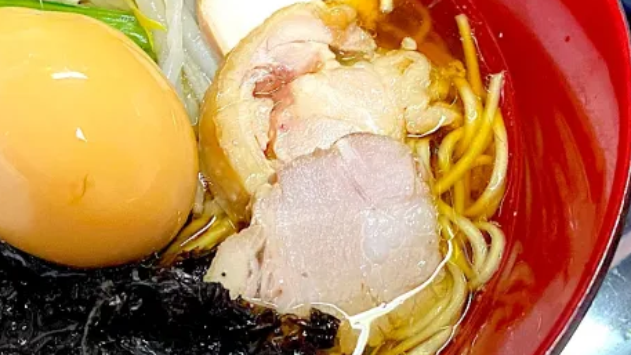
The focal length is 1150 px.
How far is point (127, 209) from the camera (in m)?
0.207
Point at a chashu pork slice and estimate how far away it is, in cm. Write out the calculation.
Location: (336, 231)
Edge pixels: (206, 278), (430, 192)
Size in the image = sqrt((430 - 206)^2 + (278 - 192)^2) = 240 px
Physical size ≈ 4.5 cm
Depth = focal length * physical size / size in the image = 1150 * 4.5 / 240 = 21.6 cm
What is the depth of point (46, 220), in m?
0.204
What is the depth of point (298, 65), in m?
0.238
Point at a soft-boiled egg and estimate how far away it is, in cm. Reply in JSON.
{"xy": [60, 136], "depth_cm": 20.1}
